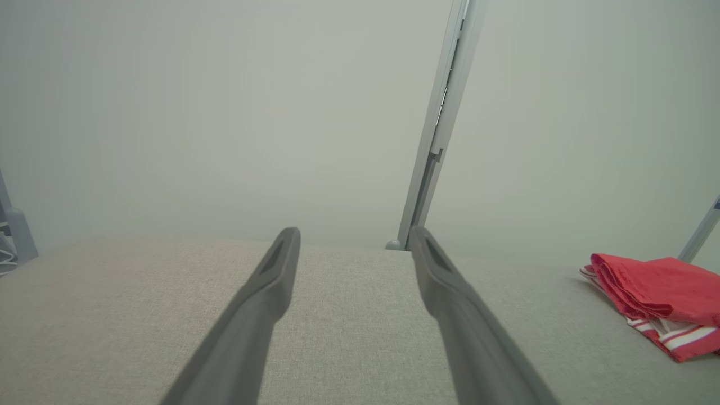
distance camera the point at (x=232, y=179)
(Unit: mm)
628 mm.
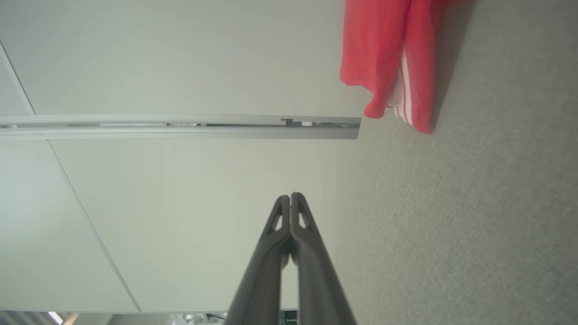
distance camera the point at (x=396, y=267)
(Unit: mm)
253 mm.
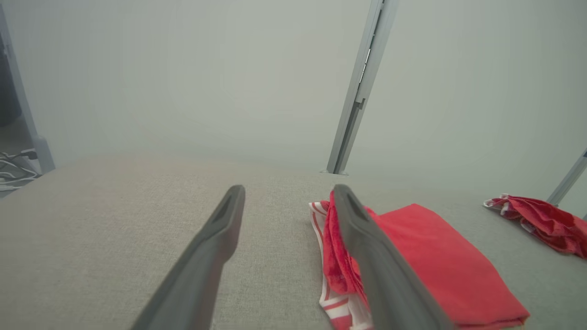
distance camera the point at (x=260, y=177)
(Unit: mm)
420 mm.
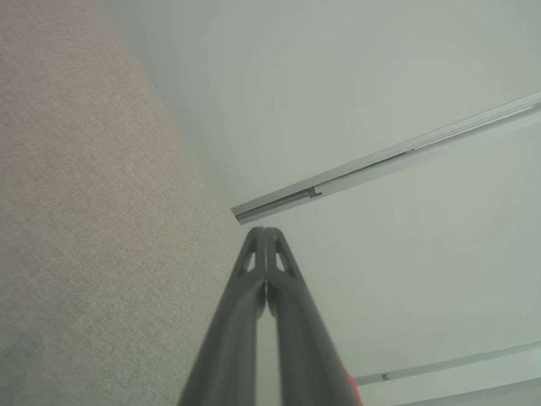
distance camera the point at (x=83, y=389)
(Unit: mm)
146 mm.
